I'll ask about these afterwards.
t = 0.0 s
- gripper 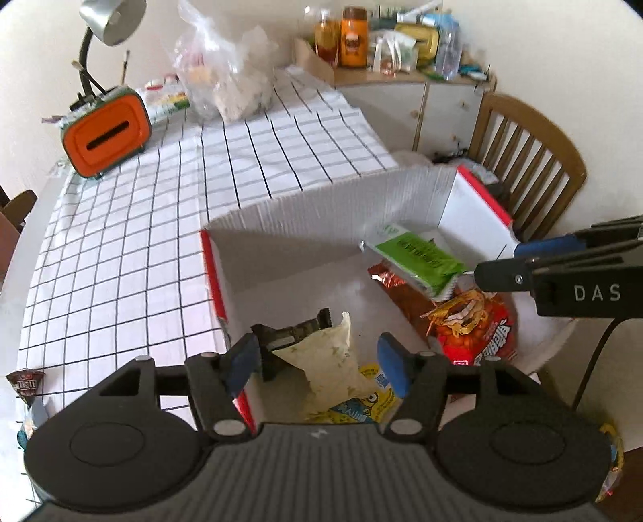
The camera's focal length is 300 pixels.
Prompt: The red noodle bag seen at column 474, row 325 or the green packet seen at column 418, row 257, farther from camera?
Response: The farther one is the green packet.

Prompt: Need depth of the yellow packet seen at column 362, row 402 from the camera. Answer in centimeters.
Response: Estimated at 24.8 centimeters.

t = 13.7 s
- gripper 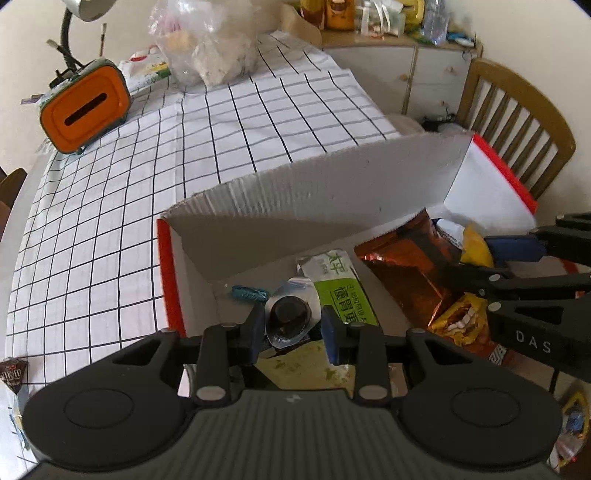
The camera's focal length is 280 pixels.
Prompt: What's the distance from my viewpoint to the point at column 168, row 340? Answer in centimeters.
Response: Approximately 8.4 centimeters.

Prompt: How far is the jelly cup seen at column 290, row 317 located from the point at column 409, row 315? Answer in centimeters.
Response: My estimate is 12.1 centimeters.

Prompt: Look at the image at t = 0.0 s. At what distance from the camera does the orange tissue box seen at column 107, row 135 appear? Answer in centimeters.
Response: That's 44.3 centimeters.

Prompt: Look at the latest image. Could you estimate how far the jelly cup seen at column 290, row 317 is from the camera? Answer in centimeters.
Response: About 15.3 centimeters.

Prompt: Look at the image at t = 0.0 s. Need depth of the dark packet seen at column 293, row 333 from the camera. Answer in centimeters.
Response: Roughly 26.7 centimeters.

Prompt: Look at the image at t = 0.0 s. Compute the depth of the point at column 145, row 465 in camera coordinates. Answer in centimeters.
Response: Roughly 4.2 centimeters.

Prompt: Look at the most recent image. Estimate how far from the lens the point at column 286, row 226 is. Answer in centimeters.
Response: It's roughly 23.0 centimeters from the lens.

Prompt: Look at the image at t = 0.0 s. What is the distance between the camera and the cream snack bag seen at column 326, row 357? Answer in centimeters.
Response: Depth: 22.5 centimeters.

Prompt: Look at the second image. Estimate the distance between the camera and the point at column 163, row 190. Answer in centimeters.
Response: 33.6 centimeters or so.

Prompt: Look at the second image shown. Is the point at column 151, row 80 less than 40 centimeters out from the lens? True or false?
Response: False.

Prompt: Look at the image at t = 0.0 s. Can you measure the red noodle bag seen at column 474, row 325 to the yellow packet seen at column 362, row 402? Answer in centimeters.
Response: Best guess: 12.0 centimeters.

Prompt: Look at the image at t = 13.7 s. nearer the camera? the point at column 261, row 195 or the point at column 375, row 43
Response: The point at column 261, row 195.

